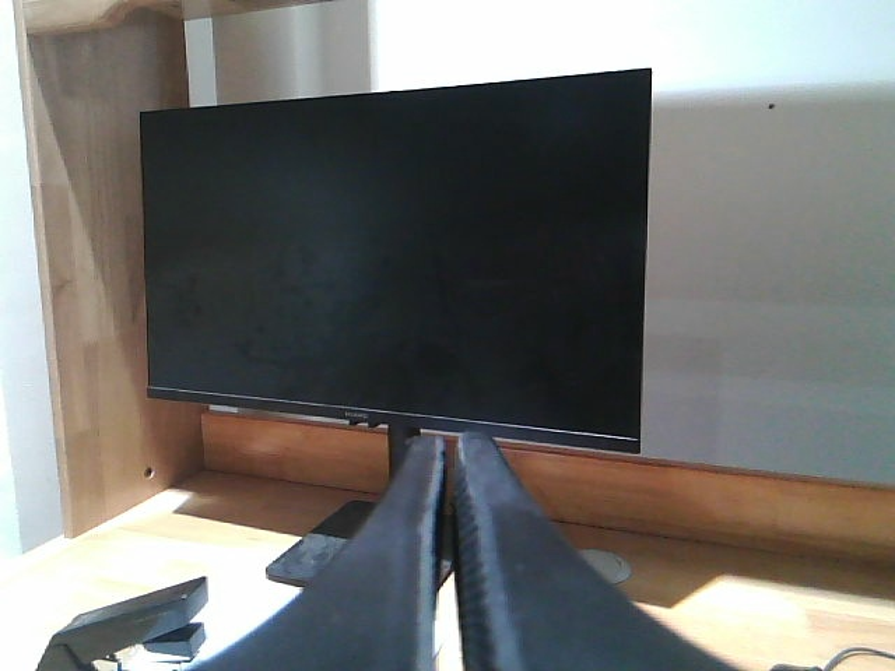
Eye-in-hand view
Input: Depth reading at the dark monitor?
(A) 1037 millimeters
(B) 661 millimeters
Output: (B)
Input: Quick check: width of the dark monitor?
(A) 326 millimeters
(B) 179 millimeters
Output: (A)
